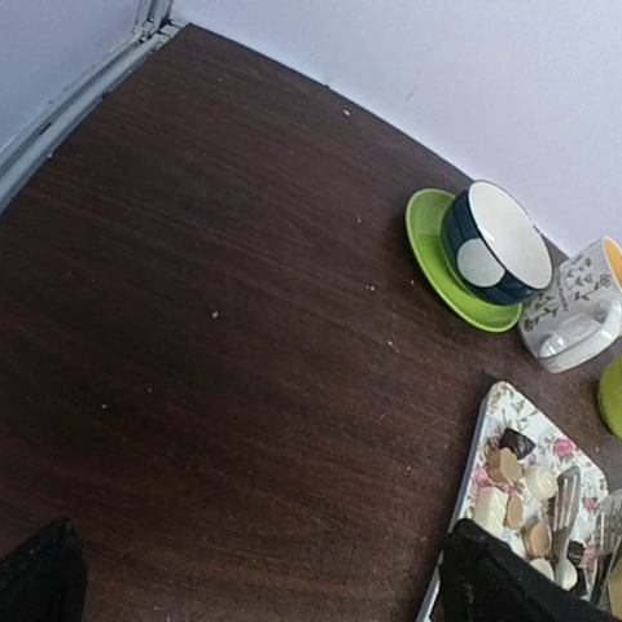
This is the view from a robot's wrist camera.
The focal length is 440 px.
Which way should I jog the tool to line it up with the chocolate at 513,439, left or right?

Right

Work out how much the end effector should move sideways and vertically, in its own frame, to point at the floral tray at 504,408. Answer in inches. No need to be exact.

Right 8 inches; down 4 inches

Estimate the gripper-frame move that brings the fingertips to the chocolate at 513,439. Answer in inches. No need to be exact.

Right 8 inches; down 4 inches; forward 7 inches

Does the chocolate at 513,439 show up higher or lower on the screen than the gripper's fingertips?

Higher

